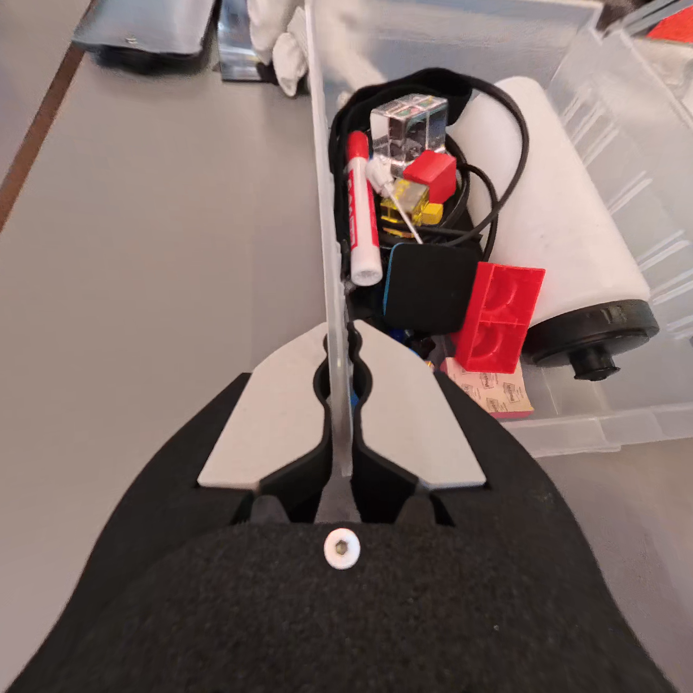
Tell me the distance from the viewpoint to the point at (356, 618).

Estimated at 4 cm.

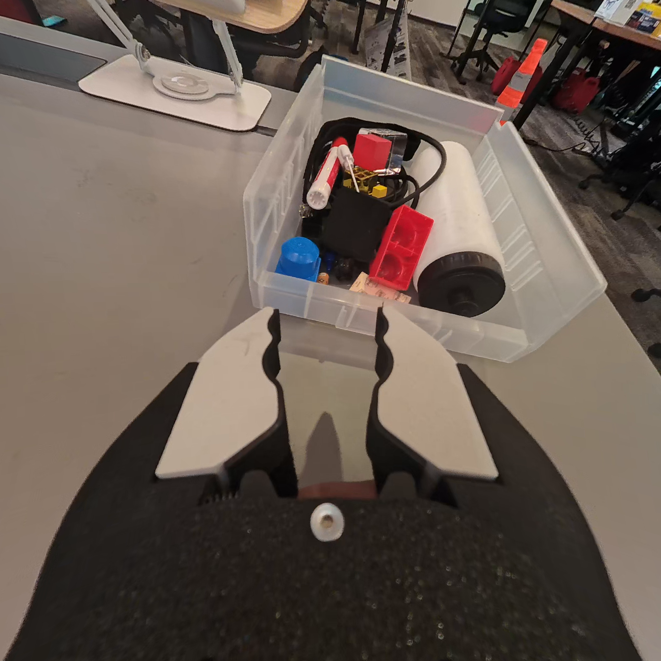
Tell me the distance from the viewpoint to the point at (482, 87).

Estimated at 328 cm.

